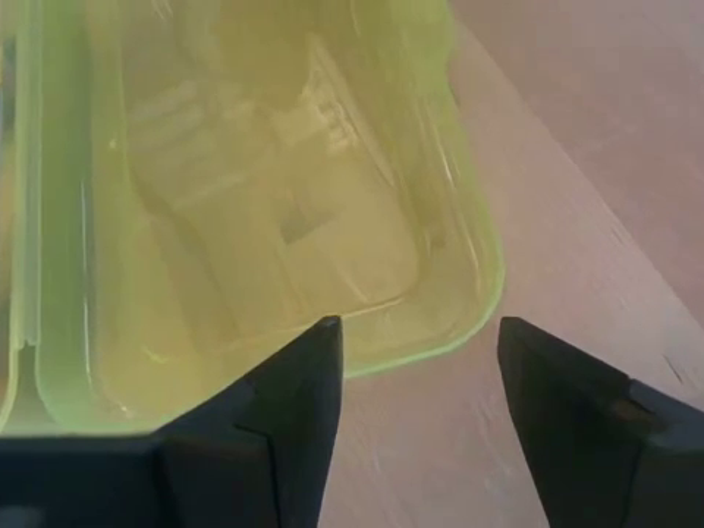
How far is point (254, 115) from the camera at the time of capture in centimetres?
19.1

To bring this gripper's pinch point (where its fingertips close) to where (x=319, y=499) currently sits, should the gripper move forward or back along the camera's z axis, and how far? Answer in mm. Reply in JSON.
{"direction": "back", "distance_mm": 26}

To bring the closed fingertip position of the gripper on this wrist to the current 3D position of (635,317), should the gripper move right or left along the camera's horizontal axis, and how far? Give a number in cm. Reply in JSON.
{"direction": "right", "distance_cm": 6.2}

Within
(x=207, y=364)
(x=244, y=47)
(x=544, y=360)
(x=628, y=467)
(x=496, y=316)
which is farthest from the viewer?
(x=244, y=47)

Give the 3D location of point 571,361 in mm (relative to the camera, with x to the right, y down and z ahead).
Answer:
(37, 17, 78)

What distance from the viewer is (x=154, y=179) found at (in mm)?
197

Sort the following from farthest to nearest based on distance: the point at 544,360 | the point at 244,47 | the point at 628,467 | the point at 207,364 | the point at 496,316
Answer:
the point at 244,47 → the point at 207,364 → the point at 496,316 → the point at 544,360 → the point at 628,467

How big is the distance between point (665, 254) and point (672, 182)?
23mm

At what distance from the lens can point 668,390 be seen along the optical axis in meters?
0.12

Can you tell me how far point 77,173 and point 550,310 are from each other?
0.579ft

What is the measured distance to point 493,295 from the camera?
14.2cm

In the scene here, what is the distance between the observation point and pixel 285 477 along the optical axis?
6.2 centimetres

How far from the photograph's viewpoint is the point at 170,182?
194 millimetres

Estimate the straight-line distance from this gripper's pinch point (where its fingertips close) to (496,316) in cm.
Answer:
4.2

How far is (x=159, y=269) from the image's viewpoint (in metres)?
0.19

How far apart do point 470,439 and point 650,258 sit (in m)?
0.07

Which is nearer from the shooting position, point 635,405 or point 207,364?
point 635,405

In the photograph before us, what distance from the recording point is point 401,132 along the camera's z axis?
16.8 centimetres

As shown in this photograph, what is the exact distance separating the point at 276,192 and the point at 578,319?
11.2 cm

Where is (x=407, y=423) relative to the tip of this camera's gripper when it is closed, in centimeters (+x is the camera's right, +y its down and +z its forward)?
(-0.1, 2.9, 3.3)

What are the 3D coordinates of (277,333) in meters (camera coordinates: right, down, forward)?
(-0.025, 0.024, 0.163)

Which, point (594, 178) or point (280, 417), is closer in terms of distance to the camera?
point (280, 417)

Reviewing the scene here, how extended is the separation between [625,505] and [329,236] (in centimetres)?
12.4

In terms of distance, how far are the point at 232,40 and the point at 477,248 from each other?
0.463 ft

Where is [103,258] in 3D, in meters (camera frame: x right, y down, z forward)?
(-0.093, -0.002, 0.183)

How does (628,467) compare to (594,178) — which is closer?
(628,467)

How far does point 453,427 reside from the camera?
5.38 inches
